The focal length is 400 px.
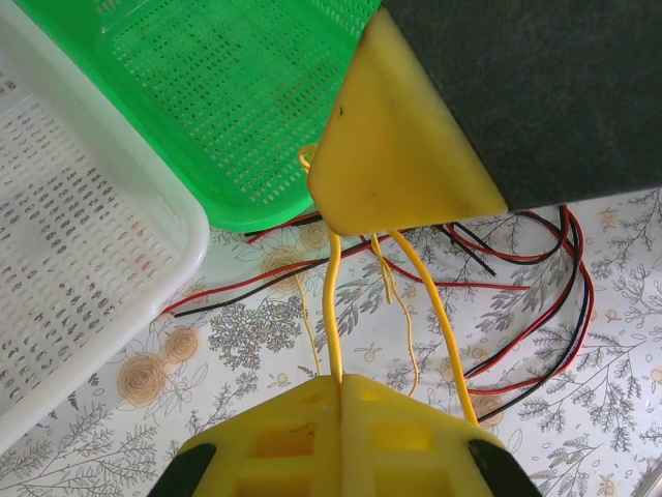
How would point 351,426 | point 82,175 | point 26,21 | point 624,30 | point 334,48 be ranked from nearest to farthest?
point 624,30 → point 351,426 → point 26,21 → point 82,175 → point 334,48

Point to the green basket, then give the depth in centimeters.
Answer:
(207, 94), 40.6 centimeters

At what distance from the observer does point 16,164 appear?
1.268 ft

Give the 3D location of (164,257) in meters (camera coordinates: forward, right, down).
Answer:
(0.354, -0.149, 0.007)

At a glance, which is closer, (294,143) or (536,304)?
(536,304)

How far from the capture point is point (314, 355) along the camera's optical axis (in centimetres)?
33.0

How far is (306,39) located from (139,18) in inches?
7.36

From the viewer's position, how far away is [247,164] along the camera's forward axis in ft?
1.25

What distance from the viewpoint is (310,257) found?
0.35 meters

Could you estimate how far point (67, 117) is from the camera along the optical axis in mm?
379

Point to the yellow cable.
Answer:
(331, 301)

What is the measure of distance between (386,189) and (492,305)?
11.96 inches

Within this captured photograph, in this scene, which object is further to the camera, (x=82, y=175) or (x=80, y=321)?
(x=82, y=175)

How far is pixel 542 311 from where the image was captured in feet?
1.10

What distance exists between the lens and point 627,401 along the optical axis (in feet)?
1.02

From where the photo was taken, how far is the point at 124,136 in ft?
0.91

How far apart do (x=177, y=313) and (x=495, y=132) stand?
337 mm

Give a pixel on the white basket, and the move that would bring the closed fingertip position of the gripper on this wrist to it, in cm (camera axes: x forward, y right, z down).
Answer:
(72, 247), offset (26.6, -23.7, -3.5)

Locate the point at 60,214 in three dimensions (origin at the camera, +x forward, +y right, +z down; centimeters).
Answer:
(37.0, -25.4, -3.2)

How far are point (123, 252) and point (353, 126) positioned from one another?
1.147ft
